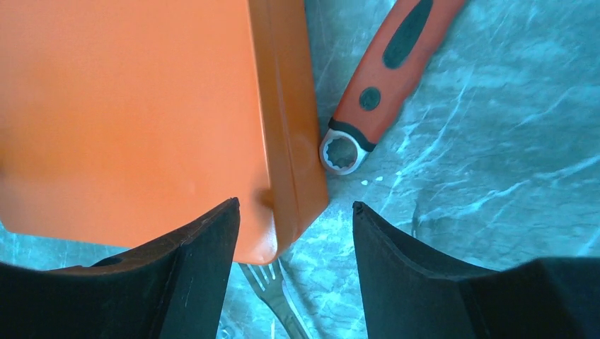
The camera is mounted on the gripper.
Query: How far in the gripper's pointing direction does the red-handled wrench at (409, 37) lie beyond the fingertips?
Result: 0.081 meters from the fingertips.
Query: Give the along-axis distance from the fingertip plane to the orange tray at (159, 106).
Result: Roughly 0.059 meters.
Query: Sideways adjustment for the orange tray at (159, 106)?
Result: I'd say 0.079 meters left.
Query: Lateral shift needed to align the end effector with the red-handled wrench at (409, 37)?
Result: That's 0.062 meters right.
